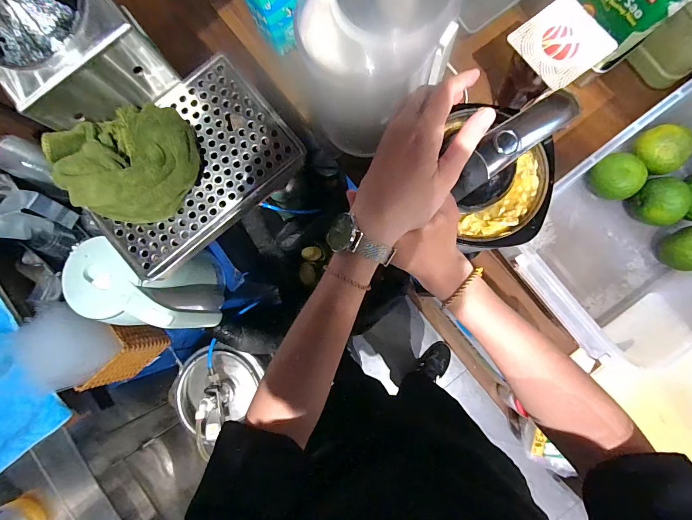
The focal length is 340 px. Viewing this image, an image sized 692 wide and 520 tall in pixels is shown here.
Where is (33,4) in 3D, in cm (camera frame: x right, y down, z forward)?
(-25.9, -21.2, 28.5)

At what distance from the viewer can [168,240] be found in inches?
15.39

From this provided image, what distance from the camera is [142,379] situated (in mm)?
866

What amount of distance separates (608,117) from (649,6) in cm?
17.0

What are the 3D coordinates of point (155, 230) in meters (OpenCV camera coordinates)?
(-0.214, -0.034, 0.386)

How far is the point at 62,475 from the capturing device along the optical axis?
2.038 feet

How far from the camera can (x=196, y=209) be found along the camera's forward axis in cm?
38.9

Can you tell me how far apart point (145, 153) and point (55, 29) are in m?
0.12

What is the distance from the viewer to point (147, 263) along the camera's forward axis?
38.9cm

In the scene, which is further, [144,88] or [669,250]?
[669,250]

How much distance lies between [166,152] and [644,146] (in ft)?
2.19

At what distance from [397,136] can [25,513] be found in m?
0.82

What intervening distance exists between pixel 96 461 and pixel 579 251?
971 mm

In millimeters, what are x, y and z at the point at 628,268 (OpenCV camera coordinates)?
(460, 14, 561)

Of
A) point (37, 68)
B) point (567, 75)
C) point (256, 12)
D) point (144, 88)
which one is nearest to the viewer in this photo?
point (37, 68)

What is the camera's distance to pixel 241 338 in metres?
0.83

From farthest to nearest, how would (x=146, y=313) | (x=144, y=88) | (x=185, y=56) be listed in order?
(x=185, y=56) > (x=146, y=313) > (x=144, y=88)

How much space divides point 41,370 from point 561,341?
2.874 ft

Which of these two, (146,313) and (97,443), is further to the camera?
(97,443)

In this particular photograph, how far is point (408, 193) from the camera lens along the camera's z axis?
0.844 feet

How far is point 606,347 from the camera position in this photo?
0.43 metres

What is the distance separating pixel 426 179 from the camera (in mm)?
257

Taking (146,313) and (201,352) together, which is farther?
(201,352)
